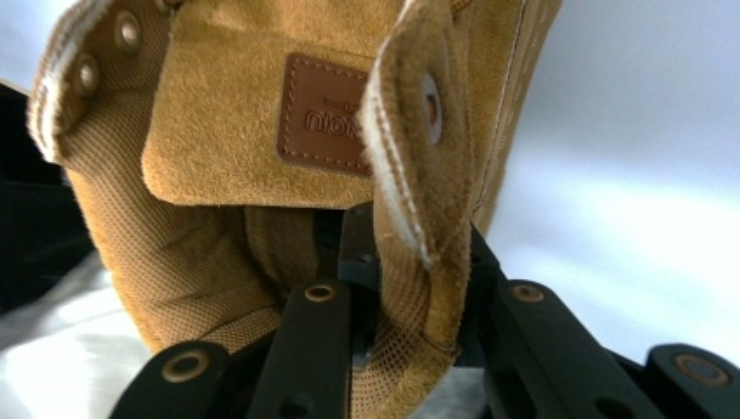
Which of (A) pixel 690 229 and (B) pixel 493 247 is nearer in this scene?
(A) pixel 690 229

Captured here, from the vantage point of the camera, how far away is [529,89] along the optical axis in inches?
7.04

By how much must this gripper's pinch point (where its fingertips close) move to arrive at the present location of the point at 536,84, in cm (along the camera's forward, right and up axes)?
(6.5, 7.0, 6.5)

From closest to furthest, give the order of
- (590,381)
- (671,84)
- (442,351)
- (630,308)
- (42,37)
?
1. (590,381)
2. (442,351)
3. (671,84)
4. (630,308)
5. (42,37)

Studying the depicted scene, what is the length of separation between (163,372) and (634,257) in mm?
207

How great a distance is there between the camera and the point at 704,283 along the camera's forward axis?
0.581ft

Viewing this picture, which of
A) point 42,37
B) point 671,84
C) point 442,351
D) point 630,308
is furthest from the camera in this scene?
point 42,37

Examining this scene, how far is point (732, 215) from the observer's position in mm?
164

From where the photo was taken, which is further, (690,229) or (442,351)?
(690,229)

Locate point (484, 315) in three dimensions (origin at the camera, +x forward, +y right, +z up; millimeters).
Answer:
(77, 23, -22)

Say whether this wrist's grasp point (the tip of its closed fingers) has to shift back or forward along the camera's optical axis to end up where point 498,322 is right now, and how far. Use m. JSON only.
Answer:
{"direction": "back", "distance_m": 0.042}

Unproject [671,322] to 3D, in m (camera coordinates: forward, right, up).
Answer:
(0.189, 0.152, -0.057)

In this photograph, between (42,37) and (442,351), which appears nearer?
(442,351)

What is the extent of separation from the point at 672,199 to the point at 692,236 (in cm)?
2.0

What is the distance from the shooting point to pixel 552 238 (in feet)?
0.655

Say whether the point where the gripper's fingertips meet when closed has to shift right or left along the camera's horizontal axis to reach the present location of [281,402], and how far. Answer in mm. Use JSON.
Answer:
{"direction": "left", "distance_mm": 20}

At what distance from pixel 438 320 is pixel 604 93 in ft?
0.494

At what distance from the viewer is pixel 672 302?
7.31 inches

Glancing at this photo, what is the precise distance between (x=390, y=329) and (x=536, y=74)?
15.2 cm

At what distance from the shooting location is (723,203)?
0.164 meters

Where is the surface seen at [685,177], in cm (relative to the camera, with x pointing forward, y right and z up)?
(16.6, 13.9, 1.4)

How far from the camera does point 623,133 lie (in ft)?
0.556

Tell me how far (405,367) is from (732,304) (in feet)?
0.624

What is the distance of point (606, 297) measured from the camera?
7.82 inches

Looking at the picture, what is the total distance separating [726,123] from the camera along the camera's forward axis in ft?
0.505

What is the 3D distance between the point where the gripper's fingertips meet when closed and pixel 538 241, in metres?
0.123

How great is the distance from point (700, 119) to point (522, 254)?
0.319 ft
